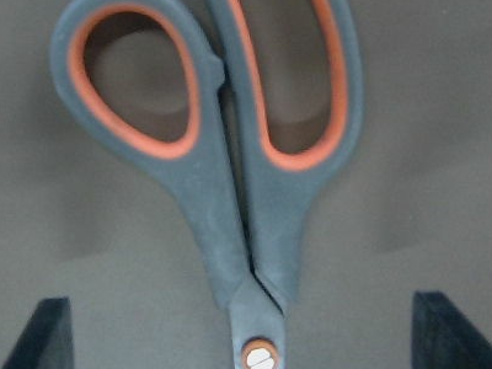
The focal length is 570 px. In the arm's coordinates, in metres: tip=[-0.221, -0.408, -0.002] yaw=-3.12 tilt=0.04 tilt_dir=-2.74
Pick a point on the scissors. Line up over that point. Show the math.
Scissors: at (255, 268)
Going straight down, the gripper lands at: (238, 310)
Error right in the image ≈ 0.005 m
Error up in the image ≈ 0.013 m
Image right, in the arm's axes = (cos(yaw), sin(yaw)) = (cos(-3.12), sin(-3.12)) = (-1.000, -0.022)
Image up, in the arm's axes = (-sin(yaw), cos(yaw)) = (0.022, -1.000)
Move = error right × image right + error up × image up = 0.005 × (-1.000, -0.022) + 0.013 × (0.022, -1.000) = (-0.005, -0.013) m
Target = tip + move = (-0.221, -0.408) + (-0.005, -0.013) = (-0.226, -0.421) m
Distance to move = √((-0.005)² + (-0.013)²) = 0.014 m
Already lined up (within 0.02 m)? 0.014 < 0.02, so yes
